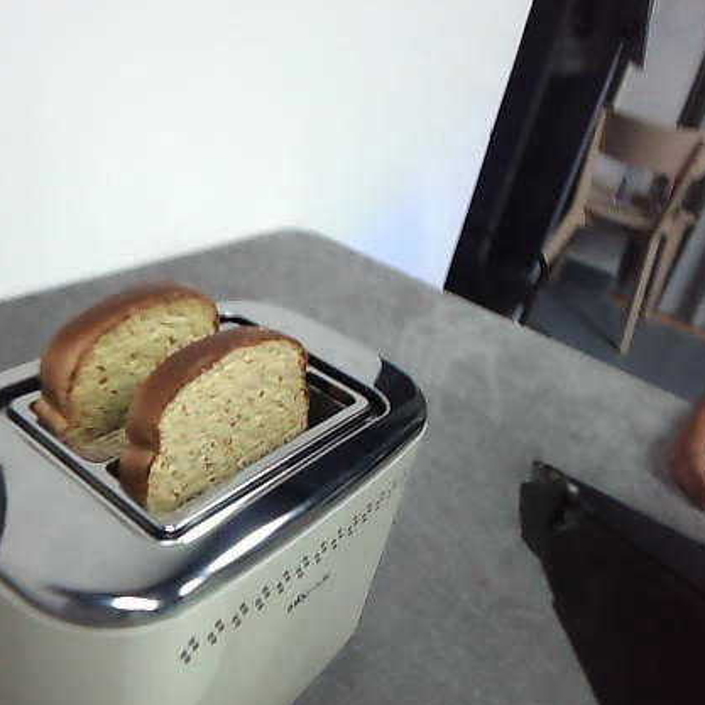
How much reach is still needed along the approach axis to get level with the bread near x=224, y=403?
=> 18.3cm
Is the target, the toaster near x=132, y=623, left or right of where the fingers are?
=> Left
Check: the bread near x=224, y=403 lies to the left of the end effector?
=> Yes
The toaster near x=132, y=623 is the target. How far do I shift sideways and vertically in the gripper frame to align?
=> Left 4.6cm / down 11.1cm
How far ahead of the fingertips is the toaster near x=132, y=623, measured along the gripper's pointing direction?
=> 9.5cm
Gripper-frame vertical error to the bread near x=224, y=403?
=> Down 7.1cm
